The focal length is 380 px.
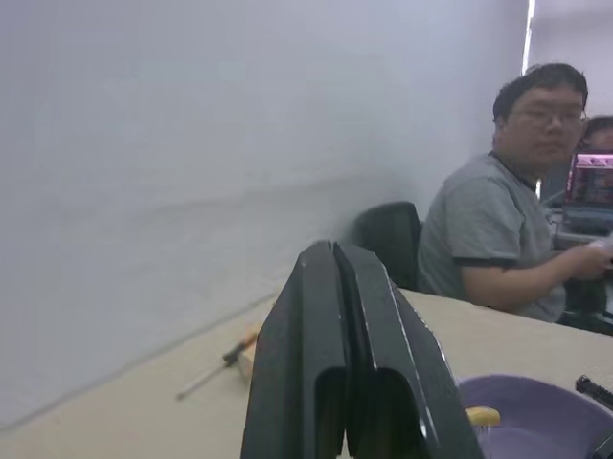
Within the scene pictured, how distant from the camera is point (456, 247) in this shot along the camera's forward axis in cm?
89.7

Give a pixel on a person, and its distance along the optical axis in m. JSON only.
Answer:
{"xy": [498, 240], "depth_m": 0.857}

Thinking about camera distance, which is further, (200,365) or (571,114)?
(571,114)

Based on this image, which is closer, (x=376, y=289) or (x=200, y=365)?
(x=376, y=289)

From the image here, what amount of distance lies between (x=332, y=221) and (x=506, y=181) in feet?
1.388

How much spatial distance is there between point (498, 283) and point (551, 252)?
0.215 metres

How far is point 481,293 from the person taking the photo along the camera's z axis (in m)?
0.854

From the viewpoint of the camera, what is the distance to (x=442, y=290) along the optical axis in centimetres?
94.7

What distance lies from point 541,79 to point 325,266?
3.385 ft

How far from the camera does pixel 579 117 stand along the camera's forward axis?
874mm

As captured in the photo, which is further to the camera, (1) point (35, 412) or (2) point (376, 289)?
(1) point (35, 412)

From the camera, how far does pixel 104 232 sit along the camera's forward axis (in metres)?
0.541

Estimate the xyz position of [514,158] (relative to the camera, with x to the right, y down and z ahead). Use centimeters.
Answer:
(52.1, -18.2, 93.5)

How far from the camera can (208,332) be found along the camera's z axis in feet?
2.254

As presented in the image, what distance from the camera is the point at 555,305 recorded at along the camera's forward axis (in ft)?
2.883

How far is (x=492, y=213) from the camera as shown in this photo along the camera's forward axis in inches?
34.12

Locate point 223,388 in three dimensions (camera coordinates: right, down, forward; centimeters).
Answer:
(-11.4, 22.0, 52.2)

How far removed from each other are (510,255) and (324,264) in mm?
898
